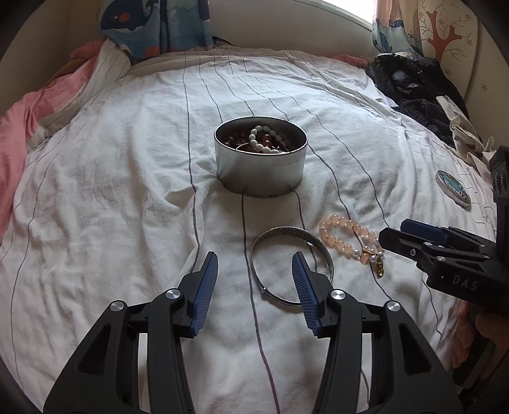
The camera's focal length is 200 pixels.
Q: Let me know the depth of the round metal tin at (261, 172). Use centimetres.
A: It's 17.2 centimetres away.
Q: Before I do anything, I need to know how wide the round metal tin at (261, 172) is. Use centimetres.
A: Looks like 8.7 centimetres.
